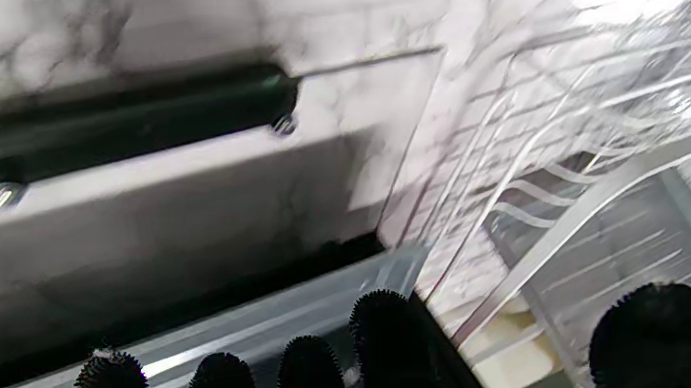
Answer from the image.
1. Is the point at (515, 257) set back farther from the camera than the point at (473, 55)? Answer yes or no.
Yes.
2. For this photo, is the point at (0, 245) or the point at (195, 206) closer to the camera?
point at (0, 245)
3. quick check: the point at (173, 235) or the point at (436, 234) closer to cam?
point at (173, 235)
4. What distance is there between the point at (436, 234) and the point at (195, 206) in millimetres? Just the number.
245
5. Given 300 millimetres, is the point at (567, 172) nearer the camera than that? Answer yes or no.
No.
